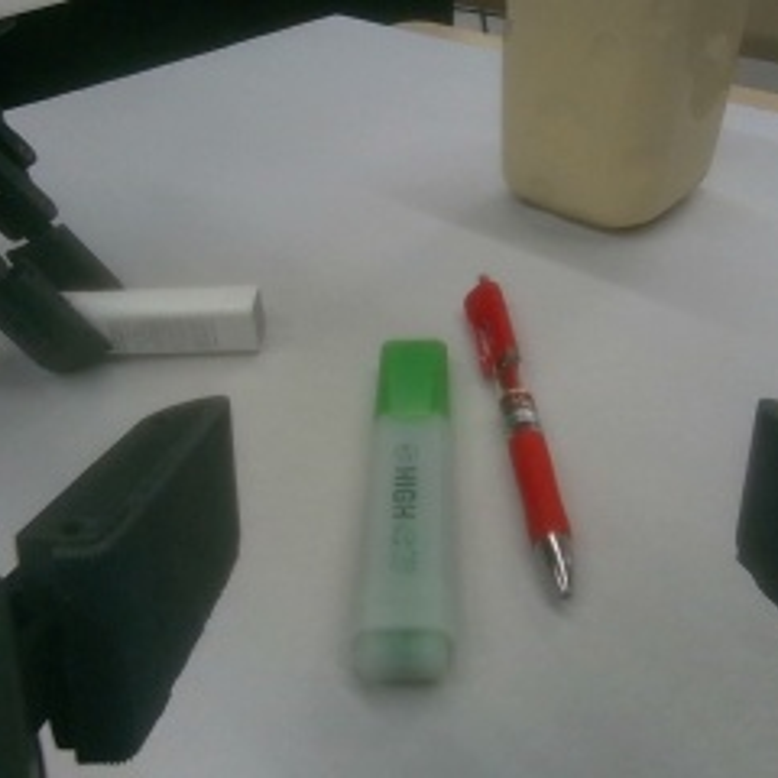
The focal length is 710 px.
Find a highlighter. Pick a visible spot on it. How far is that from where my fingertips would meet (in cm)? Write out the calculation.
Where the fingertips would meet: pixel (479, 430), depth ~ 11.2 cm
Highlighter: pixel (406, 494), depth ~ 19.4 cm
Forward = object depth - fingertip depth = 19.4 - 11.2 = 8.2 cm
Right of the fingertips ~ -1.3 cm
Down from the fingertips ~ 2.2 cm
Straight-line distance = sqrt(forward**2 + right**2 + down**2) = sqrt(8.2**2 + (-1.3)**2 + 2.2**2) = 8.6 cm
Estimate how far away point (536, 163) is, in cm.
32.6
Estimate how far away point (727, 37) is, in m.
0.29
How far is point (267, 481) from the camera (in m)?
0.22
